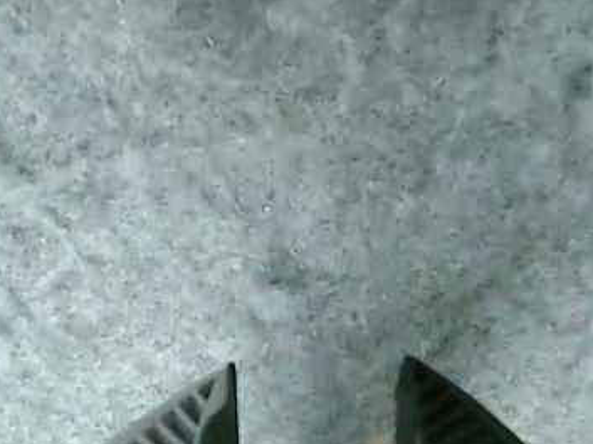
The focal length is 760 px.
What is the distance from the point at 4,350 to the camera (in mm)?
189

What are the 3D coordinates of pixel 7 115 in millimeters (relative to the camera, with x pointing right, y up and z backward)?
(-61, 22, -162)

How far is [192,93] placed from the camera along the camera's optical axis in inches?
6.42

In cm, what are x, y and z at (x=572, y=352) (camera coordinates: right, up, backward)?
(7.6, -3.6, -20.7)

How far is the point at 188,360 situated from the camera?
0.194 metres

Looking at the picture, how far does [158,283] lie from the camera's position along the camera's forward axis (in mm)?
183

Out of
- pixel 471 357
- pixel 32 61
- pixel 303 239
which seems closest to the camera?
pixel 32 61

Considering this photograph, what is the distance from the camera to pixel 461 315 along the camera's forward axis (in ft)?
0.648

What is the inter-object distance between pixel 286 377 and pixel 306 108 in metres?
0.074

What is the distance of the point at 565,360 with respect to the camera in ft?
0.683

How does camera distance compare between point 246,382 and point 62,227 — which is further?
point 246,382

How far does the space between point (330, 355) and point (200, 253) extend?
0.046m

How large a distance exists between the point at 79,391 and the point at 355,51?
111 millimetres

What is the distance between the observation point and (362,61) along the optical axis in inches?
6.40

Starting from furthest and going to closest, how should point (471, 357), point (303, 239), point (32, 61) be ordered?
point (471, 357), point (303, 239), point (32, 61)

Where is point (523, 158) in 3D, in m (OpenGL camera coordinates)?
(0.053, 0.015, -0.177)

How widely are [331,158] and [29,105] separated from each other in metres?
0.066

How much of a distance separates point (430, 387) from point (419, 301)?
74 mm

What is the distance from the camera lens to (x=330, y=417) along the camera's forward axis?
206mm

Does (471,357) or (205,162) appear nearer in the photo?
(205,162)

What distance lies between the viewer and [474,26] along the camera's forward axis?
161 millimetres

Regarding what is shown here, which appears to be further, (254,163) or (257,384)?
(257,384)
